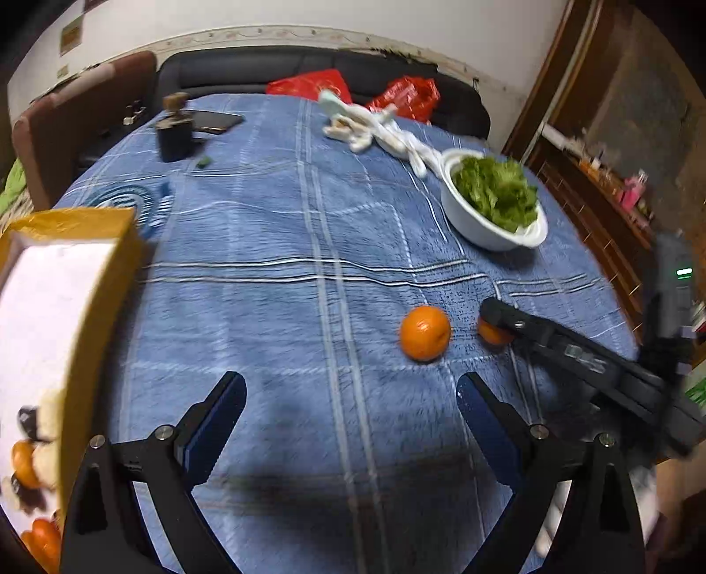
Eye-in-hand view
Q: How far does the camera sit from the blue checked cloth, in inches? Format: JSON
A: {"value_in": 8.4}
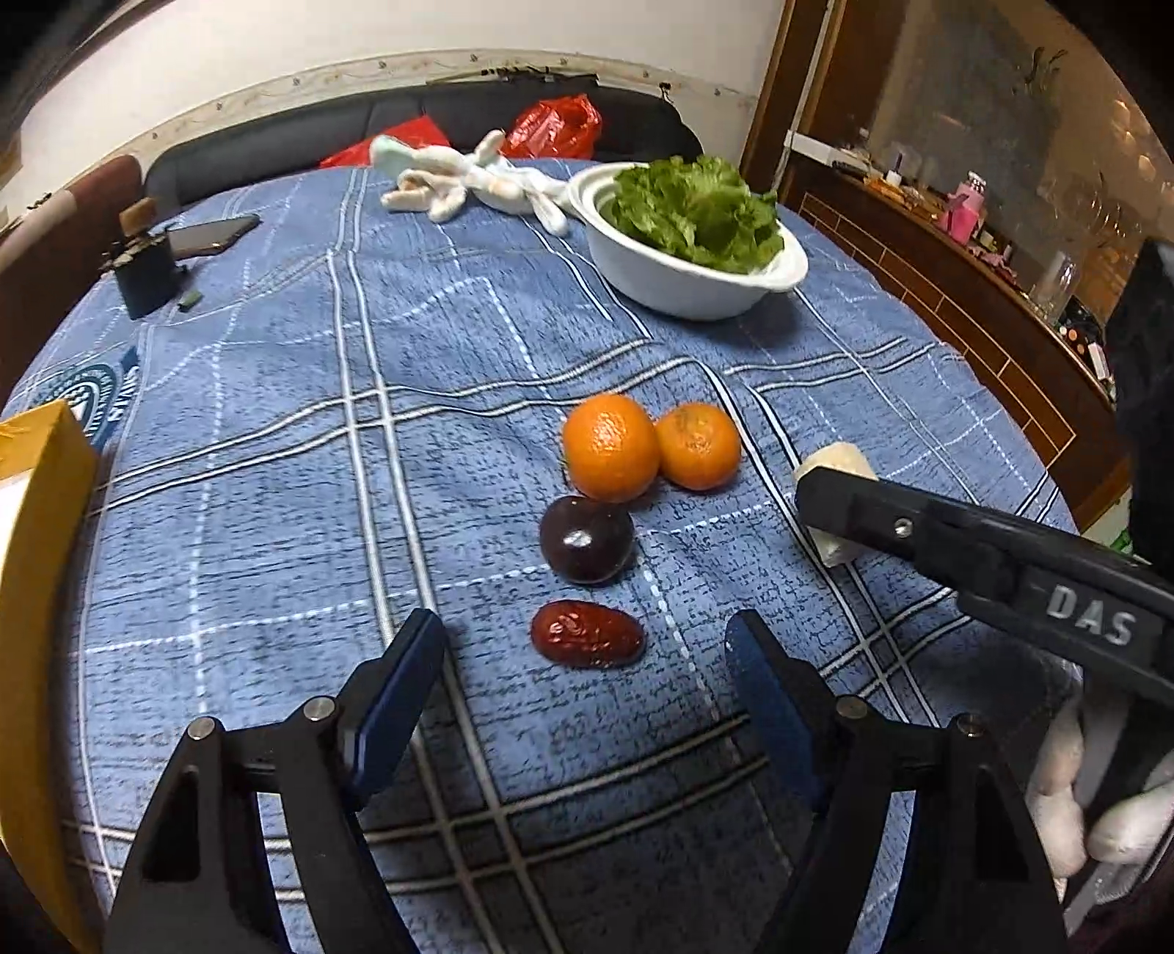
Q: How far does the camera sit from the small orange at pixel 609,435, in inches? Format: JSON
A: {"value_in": 5.5}
